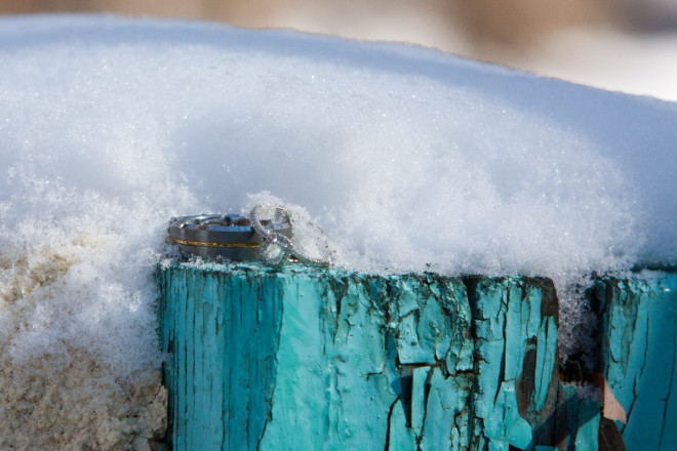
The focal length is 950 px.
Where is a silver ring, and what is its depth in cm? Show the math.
Position in the image: (226, 236)
Edges: (169, 236), (290, 235)
Apparent span = √((290 - 169)² + (236 - 235)²) = 121 px
Real span ≈ 2.2 cm
Depth = focal length × real span / apparent span = 950 × 2.2 / 121 = 17.3 cm
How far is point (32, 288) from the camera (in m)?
0.19
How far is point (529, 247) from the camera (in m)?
0.19
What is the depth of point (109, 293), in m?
0.18
